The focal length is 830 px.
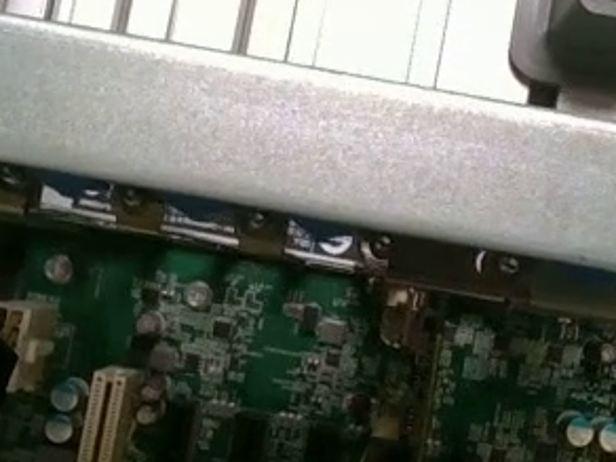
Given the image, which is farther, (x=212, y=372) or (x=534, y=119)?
(x=212, y=372)

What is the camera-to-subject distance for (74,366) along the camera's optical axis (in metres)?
0.243

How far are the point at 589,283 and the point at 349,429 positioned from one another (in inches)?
4.85

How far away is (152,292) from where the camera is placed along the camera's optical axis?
24.3 centimetres

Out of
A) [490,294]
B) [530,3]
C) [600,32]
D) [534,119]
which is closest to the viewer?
[534,119]

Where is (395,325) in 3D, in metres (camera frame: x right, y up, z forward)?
(0.025, -0.027, 0.239)

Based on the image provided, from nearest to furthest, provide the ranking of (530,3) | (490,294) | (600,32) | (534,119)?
1. (534,119)
2. (490,294)
3. (600,32)
4. (530,3)

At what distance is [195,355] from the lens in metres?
0.242

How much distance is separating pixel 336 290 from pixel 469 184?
15.2 centimetres

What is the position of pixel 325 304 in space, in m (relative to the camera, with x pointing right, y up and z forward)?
(0.005, -0.022, 0.242)

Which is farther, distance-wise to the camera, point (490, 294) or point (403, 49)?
point (403, 49)

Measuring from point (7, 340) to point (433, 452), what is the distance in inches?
4.78

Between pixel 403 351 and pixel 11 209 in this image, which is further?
pixel 403 351

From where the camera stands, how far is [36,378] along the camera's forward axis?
0.790 ft

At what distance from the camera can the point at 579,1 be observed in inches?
8.73

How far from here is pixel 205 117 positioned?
93mm

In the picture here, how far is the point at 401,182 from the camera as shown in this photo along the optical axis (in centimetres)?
9.2

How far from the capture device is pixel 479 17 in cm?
25.7

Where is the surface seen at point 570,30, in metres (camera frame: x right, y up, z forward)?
(0.076, 0.058, 0.236)

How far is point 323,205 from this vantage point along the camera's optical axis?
9.3cm

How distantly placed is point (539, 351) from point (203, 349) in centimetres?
9.8
